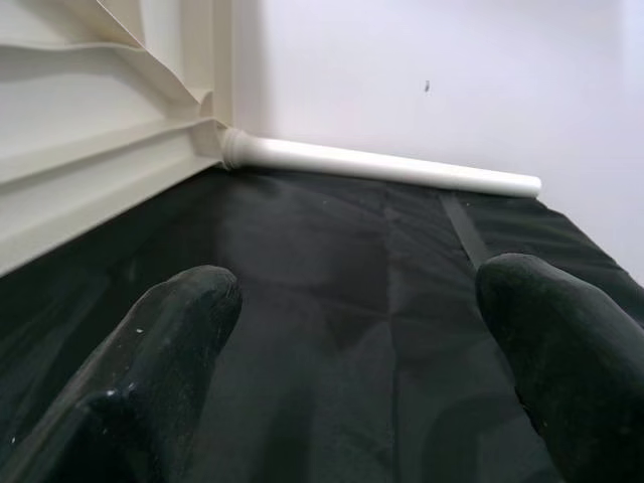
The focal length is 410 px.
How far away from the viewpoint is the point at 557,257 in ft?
1.12

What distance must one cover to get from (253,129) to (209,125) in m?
0.12

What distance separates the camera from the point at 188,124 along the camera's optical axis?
35.7cm

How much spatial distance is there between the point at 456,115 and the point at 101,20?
37.9 cm

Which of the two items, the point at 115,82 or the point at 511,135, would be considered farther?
the point at 511,135

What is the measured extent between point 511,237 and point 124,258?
0.33 metres

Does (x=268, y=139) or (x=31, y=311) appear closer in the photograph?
(x=31, y=311)

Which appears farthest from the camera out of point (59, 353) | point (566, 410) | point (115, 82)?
point (115, 82)

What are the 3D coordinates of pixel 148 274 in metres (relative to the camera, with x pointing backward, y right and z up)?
(-0.273, -0.116, -0.026)

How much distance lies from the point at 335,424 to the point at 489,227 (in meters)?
0.29

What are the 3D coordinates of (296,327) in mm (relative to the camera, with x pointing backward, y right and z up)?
(-226, -13, -51)

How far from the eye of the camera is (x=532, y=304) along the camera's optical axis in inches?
3.11

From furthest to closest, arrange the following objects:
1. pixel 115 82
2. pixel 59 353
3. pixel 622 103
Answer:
1. pixel 622 103
2. pixel 115 82
3. pixel 59 353

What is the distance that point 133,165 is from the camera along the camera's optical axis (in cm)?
31.0

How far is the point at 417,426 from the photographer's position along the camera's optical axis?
16.7 centimetres

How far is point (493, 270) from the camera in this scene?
9.5cm

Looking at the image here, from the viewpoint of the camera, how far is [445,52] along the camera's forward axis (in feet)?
1.52

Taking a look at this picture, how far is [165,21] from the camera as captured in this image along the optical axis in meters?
0.32

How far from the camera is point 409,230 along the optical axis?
14.66 inches

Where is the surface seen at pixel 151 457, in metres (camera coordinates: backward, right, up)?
(-0.061, -0.026, -0.034)

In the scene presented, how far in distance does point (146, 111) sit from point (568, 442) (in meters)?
0.33

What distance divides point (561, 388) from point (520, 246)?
321mm

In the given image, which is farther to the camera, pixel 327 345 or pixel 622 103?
pixel 622 103
